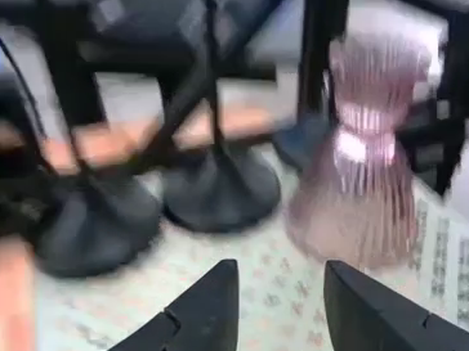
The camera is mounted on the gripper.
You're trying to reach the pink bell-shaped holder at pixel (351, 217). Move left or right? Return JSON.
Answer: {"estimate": "right"}
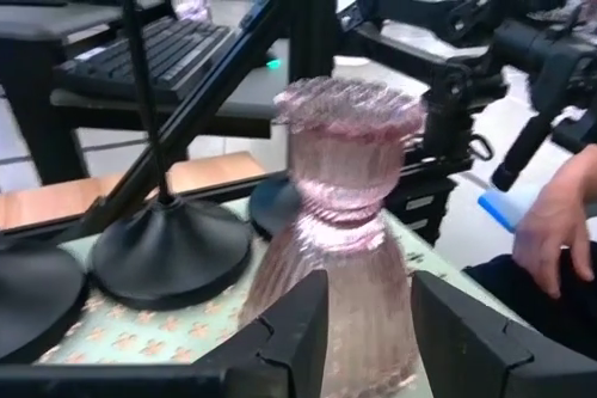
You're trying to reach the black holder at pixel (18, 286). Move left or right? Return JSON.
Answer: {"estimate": "left"}
